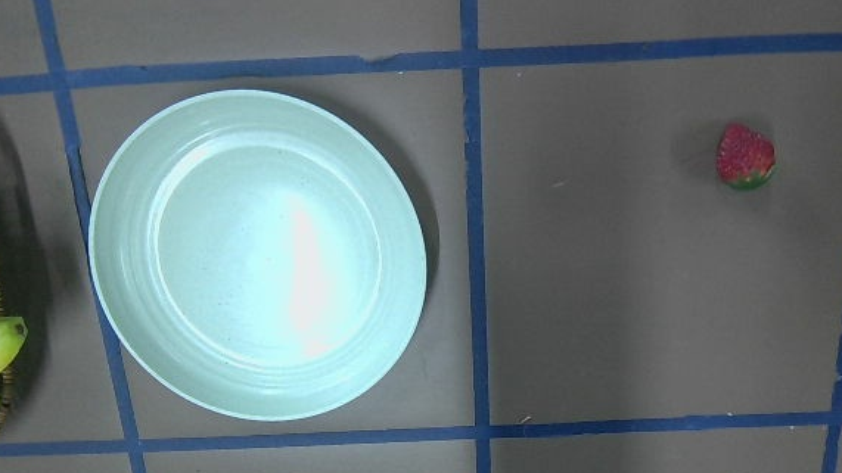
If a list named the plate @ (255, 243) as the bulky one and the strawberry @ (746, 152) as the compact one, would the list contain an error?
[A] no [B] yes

A

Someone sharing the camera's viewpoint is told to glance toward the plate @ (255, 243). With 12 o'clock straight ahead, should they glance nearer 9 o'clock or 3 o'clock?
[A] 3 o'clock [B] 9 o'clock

B

